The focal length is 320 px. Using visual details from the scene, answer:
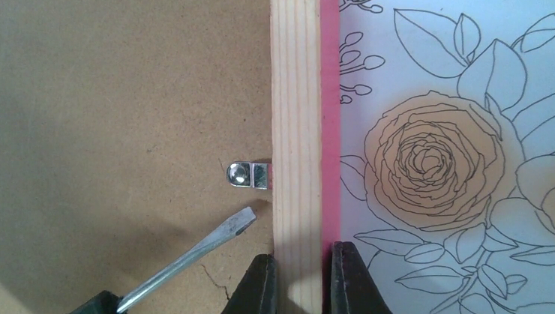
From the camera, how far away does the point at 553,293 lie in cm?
7.8

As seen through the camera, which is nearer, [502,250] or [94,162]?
[502,250]

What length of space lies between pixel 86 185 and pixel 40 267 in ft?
0.169

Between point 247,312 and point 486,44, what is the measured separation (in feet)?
0.286

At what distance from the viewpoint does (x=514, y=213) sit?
8.1cm

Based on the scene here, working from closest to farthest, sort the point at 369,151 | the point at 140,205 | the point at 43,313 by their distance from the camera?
the point at 369,151
the point at 140,205
the point at 43,313

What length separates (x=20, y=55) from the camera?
14.6 centimetres

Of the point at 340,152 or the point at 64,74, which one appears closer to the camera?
the point at 340,152

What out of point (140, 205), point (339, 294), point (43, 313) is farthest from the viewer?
point (43, 313)

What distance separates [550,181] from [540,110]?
0.018 metres

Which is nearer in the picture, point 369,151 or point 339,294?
point 339,294

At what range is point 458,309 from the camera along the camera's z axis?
0.287 ft

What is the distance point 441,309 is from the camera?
0.089 meters

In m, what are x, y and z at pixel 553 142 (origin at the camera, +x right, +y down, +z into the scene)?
(0.068, -0.004, 0.077)

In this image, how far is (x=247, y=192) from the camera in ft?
0.327

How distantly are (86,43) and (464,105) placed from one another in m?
0.136

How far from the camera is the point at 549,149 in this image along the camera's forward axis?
3.05 inches

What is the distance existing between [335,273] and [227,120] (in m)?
0.055

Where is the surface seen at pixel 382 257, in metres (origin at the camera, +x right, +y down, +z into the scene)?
(0.032, 0.030, 0.095)

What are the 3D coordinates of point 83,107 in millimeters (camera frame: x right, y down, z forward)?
(-78, -20, 129)

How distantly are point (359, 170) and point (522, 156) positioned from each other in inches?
1.63

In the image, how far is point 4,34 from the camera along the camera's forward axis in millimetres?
150

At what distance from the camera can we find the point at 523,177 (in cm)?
8.0
